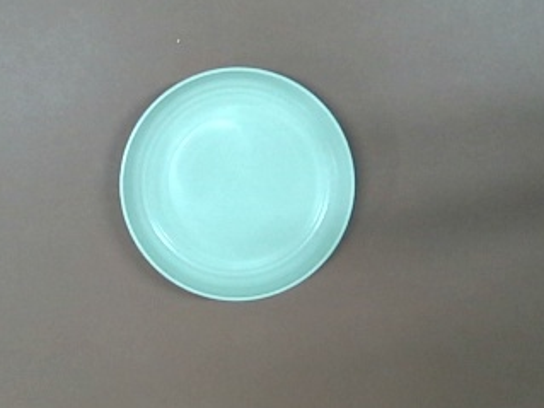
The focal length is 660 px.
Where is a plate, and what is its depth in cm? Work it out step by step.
Position in the image: (239, 166)
Opposite edges: (120, 183), (353, 183)
Span in pixels = 353 - 120 = 233 px
Actual span ≈ 18.6 cm
Distance from the camera = focal length · actual span / span in pixels = 660 · 18.6 / 233 = 52.7 cm
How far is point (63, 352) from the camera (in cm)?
57.0
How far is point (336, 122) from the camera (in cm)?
52.4
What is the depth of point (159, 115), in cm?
52.7
